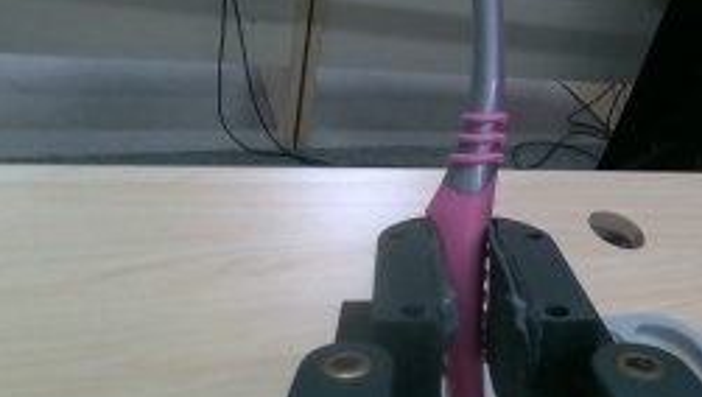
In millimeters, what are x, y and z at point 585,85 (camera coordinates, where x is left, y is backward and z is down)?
(-830, -2093, -399)

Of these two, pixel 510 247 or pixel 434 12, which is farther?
pixel 434 12

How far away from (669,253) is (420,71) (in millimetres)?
1248

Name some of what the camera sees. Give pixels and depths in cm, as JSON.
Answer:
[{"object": "toothbrush", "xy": [471, 219], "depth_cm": 10.8}]

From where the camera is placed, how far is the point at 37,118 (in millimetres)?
1534

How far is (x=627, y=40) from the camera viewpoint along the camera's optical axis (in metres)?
1.761

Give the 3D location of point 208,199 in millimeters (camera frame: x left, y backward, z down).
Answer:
(99, -436, 2)

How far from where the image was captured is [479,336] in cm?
10.3

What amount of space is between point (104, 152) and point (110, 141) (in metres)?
0.043

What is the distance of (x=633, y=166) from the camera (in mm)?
1521

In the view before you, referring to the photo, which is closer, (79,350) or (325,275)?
(79,350)

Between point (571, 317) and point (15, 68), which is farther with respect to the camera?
point (15, 68)

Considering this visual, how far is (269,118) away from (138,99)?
1.050 feet

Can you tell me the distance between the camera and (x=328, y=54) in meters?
1.555

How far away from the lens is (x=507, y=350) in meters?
0.084

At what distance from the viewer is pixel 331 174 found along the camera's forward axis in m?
0.485

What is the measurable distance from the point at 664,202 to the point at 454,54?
1.180 meters

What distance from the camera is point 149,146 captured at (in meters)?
1.571
